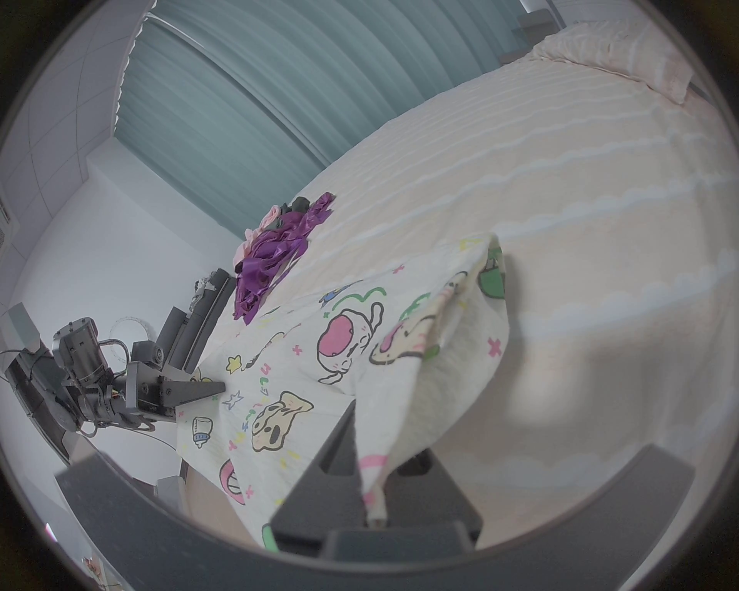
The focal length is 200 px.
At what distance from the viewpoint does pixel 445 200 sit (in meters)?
0.193

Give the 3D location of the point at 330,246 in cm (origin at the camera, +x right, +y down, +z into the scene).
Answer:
(-6.5, -8.2, 32.2)

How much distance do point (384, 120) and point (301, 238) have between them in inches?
46.83

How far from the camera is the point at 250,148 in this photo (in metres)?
1.251

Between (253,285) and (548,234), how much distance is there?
520 millimetres

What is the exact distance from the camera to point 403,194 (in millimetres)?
261

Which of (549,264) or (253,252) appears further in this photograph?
(253,252)

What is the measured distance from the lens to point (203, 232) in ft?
5.941

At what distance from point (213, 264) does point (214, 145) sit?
1.276m

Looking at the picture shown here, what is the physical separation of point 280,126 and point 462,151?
5.111 feet

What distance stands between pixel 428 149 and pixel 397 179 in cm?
8.9

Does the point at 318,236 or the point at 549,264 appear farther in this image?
the point at 318,236

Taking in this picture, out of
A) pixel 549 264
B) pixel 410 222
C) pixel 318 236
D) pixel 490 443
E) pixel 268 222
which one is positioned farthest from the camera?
pixel 268 222

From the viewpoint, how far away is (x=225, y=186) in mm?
1569

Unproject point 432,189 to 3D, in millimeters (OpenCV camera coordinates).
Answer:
(78, -130, 221)

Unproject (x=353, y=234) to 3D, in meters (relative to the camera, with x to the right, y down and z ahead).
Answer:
(-0.023, -0.091, 0.288)

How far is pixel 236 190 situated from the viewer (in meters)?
1.611

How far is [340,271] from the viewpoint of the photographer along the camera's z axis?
0.252 meters

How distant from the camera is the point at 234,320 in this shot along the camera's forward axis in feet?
1.743

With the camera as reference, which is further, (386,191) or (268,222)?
(268,222)

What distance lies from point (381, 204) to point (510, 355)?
264mm

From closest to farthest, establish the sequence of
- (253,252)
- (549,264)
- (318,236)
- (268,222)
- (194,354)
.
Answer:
(549,264)
(318,236)
(253,252)
(268,222)
(194,354)

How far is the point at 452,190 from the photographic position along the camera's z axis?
0.636 ft
